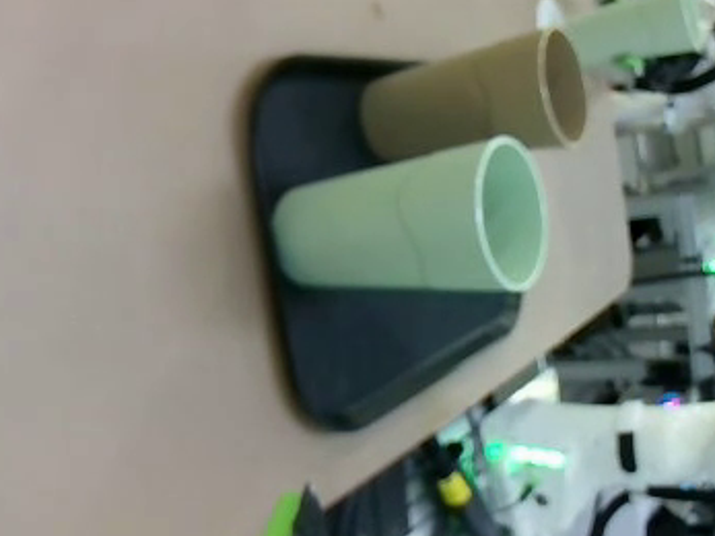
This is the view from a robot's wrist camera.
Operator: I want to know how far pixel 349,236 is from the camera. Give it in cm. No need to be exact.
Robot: About 44 centimetres from the camera.
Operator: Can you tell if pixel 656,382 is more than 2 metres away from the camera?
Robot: yes
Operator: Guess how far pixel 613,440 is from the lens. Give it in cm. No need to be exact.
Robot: Somewhere near 93 centimetres.
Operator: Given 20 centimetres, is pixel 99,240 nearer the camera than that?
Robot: no
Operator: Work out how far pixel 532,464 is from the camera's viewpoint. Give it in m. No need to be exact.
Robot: Pixel 532,464 sits about 0.96 metres away.
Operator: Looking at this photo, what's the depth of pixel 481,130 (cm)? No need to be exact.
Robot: Approximately 51 centimetres.
